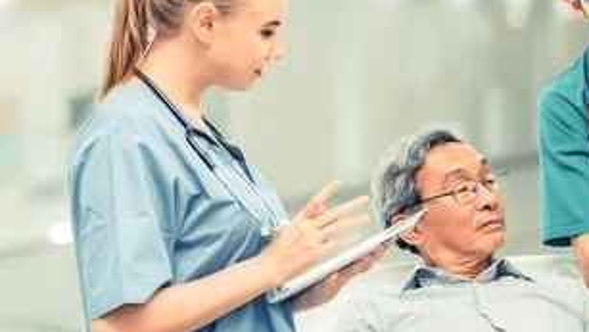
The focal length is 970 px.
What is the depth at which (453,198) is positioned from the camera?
68.4 inches

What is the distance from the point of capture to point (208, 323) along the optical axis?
1138mm

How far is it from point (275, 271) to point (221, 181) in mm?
149

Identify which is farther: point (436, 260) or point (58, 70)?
point (58, 70)

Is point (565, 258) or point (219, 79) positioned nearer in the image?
point (219, 79)

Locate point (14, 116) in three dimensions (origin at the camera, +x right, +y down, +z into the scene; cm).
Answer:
(-124, -22, 435)

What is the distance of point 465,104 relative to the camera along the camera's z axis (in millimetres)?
3636

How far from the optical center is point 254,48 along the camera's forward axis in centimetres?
121

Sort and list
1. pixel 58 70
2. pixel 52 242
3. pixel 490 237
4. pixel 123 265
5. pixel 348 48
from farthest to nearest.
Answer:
pixel 52 242, pixel 58 70, pixel 348 48, pixel 490 237, pixel 123 265

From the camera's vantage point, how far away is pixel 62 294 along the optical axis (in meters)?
4.47

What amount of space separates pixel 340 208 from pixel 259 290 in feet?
0.45

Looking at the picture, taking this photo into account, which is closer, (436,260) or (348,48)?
(436,260)

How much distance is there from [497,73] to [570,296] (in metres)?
2.02

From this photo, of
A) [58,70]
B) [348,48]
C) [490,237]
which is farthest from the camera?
[58,70]

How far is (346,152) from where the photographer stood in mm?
3751

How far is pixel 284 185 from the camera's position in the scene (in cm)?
371

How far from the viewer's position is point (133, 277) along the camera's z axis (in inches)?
43.0

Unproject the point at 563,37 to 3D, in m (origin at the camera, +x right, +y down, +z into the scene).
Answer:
(0.96, -0.46, 3.41)

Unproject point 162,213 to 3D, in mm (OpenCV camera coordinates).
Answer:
(-153, 55, 1136)

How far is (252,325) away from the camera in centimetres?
123

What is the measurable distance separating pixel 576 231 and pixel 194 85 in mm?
738

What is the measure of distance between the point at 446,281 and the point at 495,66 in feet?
6.72

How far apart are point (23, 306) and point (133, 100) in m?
3.30
